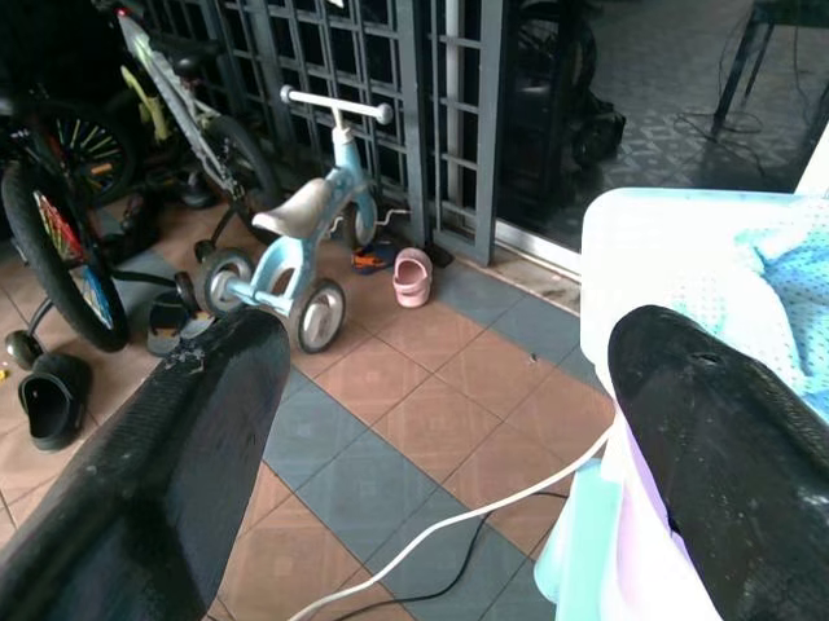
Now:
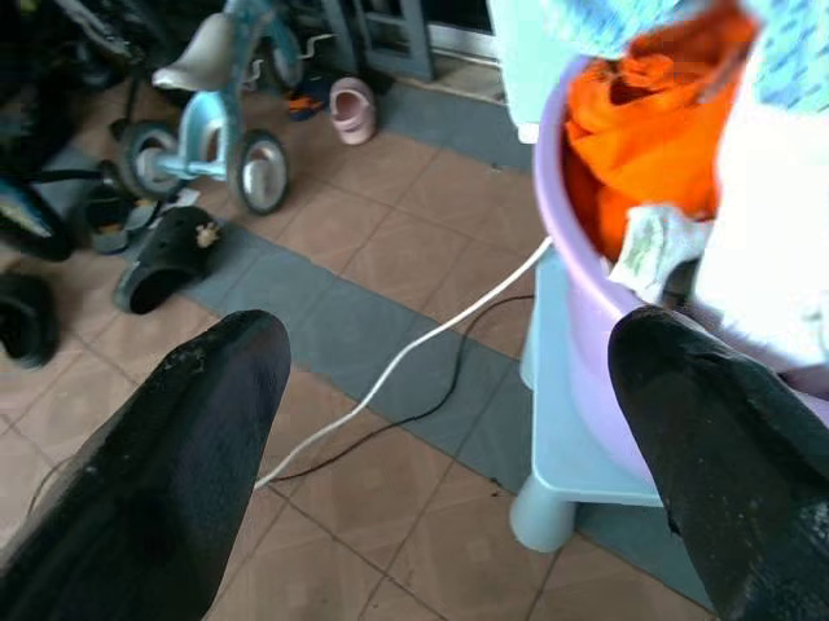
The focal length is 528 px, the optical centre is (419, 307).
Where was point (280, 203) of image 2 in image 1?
[328, 345]
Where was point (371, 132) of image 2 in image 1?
[425, 299]
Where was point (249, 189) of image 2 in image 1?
[306, 328]
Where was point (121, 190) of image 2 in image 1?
[188, 301]
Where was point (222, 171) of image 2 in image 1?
[285, 306]
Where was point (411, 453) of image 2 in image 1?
out of view
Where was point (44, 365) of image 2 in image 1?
[60, 450]
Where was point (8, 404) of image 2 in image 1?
[10, 484]
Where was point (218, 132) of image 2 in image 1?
[291, 272]
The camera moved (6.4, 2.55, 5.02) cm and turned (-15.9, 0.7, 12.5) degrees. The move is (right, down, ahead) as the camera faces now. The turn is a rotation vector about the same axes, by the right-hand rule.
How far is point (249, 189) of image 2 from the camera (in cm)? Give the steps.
In image 1: (306, 328)
Lens distortion: small
Without the rotation = (306, 328) rotated by (15.9, -0.7, -12.5) degrees = (288, 206)
Disparity in x = 288 - 249 = 39 px
Pixels from centre = 288 - 419 = -131 px
Depth = (focal length · move right - pixels from centre · move ahead) / disparity = (528 · 6.4 - (-131) · 5.02) / 39 = (3379.2 - (-657.62)) / 39 = 4036.82 / 39 = 103.5 cm
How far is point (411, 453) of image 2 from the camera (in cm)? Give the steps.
In image 1: out of view, so can't triangulate
Depth by eye ≈ 83.2 cm
